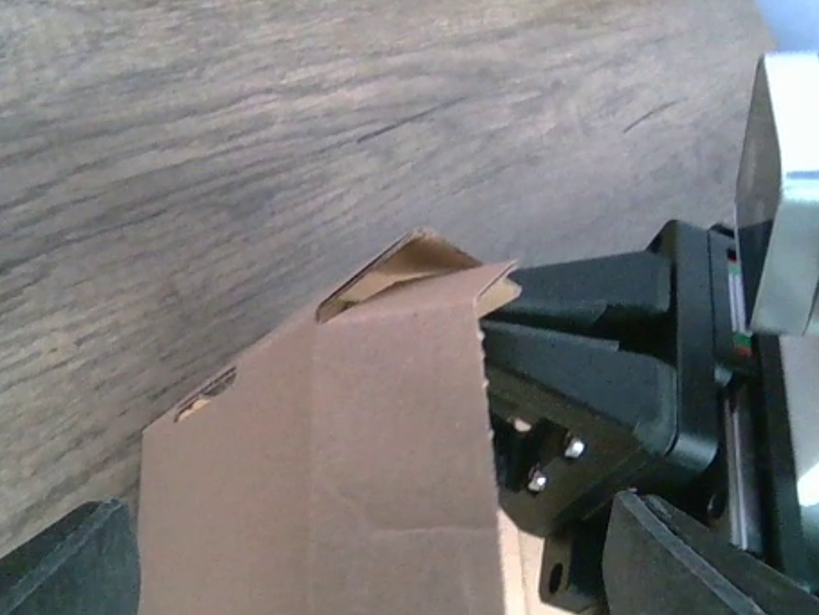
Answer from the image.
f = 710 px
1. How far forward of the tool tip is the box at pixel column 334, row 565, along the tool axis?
1.5 centimetres
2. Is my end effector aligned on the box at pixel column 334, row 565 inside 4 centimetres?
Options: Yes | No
Yes
